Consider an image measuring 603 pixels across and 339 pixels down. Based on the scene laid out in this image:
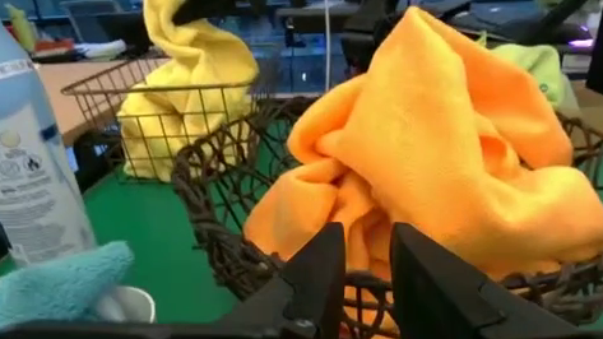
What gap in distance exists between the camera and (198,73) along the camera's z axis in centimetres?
49.4

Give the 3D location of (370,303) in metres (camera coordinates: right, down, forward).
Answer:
(0.029, 0.056, 0.172)

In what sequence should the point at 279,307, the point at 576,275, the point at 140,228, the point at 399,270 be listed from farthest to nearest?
the point at 140,228 > the point at 576,275 > the point at 399,270 > the point at 279,307

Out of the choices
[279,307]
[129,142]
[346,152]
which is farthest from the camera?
[129,142]

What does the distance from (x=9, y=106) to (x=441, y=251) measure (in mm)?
304

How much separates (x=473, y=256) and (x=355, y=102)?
0.120 metres

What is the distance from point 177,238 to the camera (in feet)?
1.319

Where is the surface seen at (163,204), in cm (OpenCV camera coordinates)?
(-15.3, 3.9, 46.7)

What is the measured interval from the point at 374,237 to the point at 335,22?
0.949 meters

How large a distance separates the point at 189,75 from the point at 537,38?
528 mm

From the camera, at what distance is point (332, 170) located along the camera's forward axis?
26.9cm

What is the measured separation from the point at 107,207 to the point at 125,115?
111 mm

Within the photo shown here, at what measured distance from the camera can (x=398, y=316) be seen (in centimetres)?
9.2

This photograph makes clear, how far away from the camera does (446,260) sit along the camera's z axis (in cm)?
8.0

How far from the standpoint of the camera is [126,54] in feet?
7.076

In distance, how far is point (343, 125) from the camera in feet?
0.927

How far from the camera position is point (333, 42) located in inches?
43.63

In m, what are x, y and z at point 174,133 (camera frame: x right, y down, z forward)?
(-0.150, -0.043, 0.494)

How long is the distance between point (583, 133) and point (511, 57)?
0.293 metres

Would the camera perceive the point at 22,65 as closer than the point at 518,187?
No

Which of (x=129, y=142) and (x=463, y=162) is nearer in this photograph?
(x=463, y=162)

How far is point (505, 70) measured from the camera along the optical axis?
0.929ft
